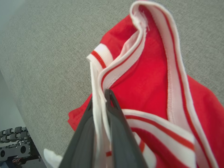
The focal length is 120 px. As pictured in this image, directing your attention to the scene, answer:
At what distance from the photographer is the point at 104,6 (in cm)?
18.2

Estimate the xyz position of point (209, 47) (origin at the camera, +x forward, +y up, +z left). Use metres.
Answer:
(0.127, 0.037, -0.099)

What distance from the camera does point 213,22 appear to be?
0.14m

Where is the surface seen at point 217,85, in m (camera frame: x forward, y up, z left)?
(0.113, -0.002, -0.097)

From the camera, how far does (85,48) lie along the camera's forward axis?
166 millimetres

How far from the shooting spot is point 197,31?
0.460ft

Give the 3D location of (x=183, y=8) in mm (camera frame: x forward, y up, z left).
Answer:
(160, 97, -92)

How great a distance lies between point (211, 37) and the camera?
5.19 inches

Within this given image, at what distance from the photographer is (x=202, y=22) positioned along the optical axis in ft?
0.47

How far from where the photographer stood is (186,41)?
139mm

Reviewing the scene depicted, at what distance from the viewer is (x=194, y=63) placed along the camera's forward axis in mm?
127

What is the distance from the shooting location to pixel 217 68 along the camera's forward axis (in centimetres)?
11.8

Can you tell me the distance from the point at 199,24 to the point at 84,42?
0.14m
